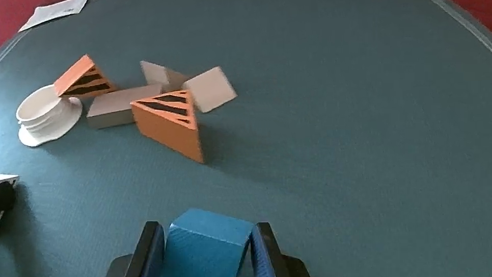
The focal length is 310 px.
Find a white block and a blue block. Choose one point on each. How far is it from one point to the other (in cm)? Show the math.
White block: pixel (211, 89), depth ≈ 21.9 cm
Blue block: pixel (205, 245), depth ≈ 10.7 cm
Difference in the image plane ≈ 7.5 cm
Depth difference = 21.9 - 10.7 = 11.2 cm
Distance = sqrt(difference in the image plane^2 + depth difference^2) = sqrt(7.5^2 + 11.2^2) = 13.5 cm
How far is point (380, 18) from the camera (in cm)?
27.2
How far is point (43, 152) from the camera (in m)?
0.23
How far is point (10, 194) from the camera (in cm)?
19.5
